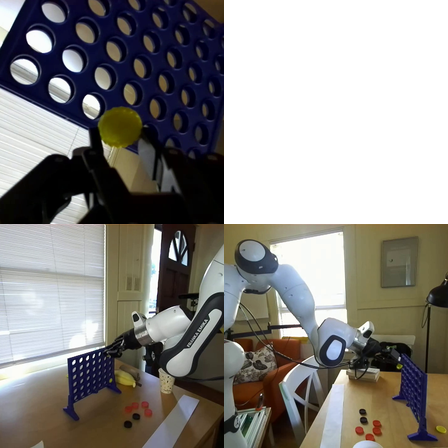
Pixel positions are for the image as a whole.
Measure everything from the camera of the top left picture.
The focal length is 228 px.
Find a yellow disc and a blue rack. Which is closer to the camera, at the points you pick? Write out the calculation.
Yellow disc: at (120, 127), depth ≈ 15.9 cm
Blue rack: at (124, 73), depth ≈ 23.7 cm
Comparison: 15.9 < 23.7
Closer to the camera: yellow disc
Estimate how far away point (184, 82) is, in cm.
26.2
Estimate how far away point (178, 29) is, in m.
0.27
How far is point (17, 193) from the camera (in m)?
0.10
